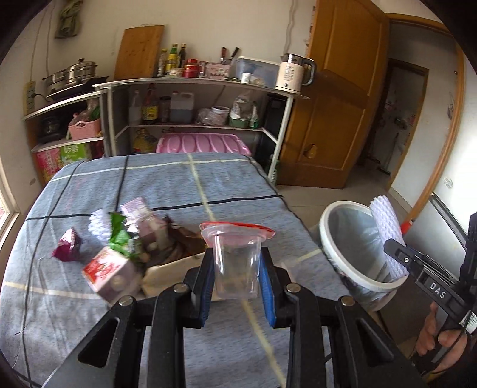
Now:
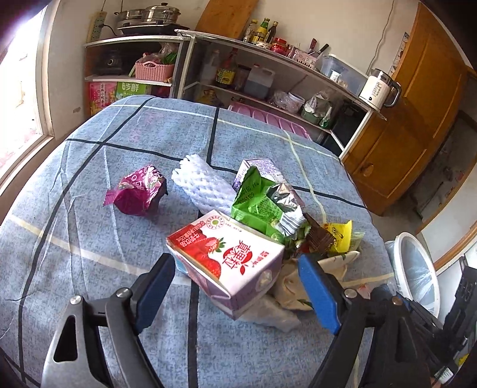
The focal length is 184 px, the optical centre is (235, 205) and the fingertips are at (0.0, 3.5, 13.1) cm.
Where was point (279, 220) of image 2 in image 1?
[128, 243]
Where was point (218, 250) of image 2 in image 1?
[100, 270]
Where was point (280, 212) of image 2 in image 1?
[129, 238]
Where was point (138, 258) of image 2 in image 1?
[77, 287]
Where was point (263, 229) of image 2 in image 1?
[122, 251]
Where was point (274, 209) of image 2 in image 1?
[127, 237]
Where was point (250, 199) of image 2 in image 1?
[118, 233]
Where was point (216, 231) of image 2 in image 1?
[104, 259]
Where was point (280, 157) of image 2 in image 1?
[178, 182]
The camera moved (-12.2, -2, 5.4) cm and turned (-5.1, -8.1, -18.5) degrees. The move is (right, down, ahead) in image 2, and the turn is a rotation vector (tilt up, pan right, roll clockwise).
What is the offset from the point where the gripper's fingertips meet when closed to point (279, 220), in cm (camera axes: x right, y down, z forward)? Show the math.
Same point in image 1: (128, 243)
Lens distortion: too large to triangulate
Depth: about 12.5 cm
Right of the camera = (x - centre x) * depth / focal length = (279 - 235) * 12.5 / 184 = 3.0 cm
Down from the camera = (y - centre y) * depth / focal length = (220 - 205) * 12.5 / 184 = 1.0 cm
From the fingertips = (right, down, depth) - fingertips = (3.0, 1.0, 12.5) - (0.0, 3.5, 13.1) = (3.0, -2.5, -0.6) cm
Would the fingertips close on that exact spot? no
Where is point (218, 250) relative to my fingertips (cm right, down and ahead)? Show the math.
Same point in image 1: (100, 270)
Lens distortion: too large to triangulate
Depth: about 11.7 cm
Right of the camera = (x - centre x) * depth / focal length = (218 - 235) * 11.7 / 184 = -1.1 cm
Down from the camera = (y - centre y) * depth / focal length = (250 - 205) * 11.7 / 184 = 2.9 cm
From the fingertips = (right, down, depth) - fingertips = (-1.1, 2.9, 11.7) - (0.0, 3.5, 13.1) = (-1.1, -0.6, -1.4) cm
Would the fingertips close on that exact spot? yes
